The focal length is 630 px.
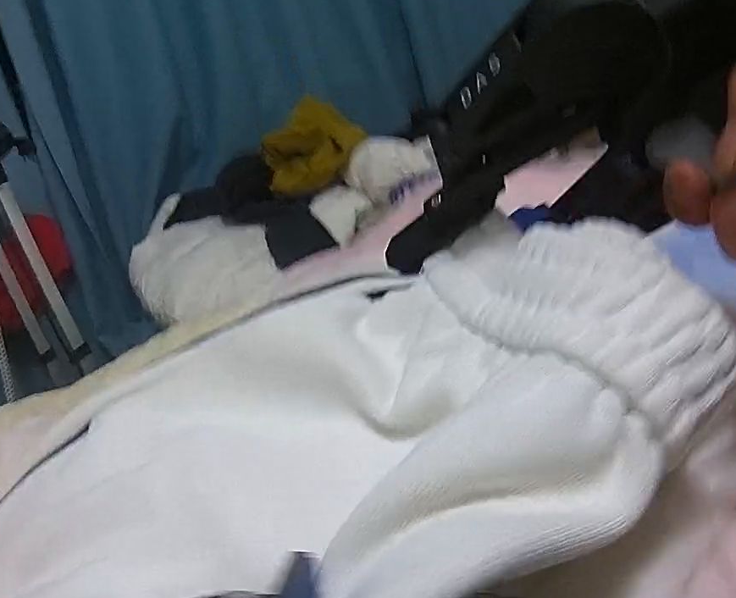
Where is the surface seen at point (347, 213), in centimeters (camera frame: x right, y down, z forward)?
(-3.8, -16.1, 119.4)

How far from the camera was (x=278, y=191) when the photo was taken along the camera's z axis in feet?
4.285

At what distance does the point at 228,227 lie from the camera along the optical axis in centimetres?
129.4

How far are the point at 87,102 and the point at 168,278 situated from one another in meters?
0.579

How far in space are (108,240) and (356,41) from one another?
2.759 ft

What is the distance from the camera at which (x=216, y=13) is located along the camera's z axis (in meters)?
1.499

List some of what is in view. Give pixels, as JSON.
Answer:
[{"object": "ribbed elastic waistband", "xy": [609, 312]}, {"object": "white garment", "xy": [203, 440]}]

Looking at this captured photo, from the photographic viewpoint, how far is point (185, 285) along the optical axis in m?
1.143

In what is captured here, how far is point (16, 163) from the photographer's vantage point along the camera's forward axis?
1.347m

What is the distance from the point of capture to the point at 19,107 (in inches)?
53.42

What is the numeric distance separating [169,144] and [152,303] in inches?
20.18

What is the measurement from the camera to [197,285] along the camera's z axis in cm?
112.8

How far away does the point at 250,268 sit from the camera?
1.131 metres

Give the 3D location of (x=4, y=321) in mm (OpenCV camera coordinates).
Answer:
(-812, 18, 1267)
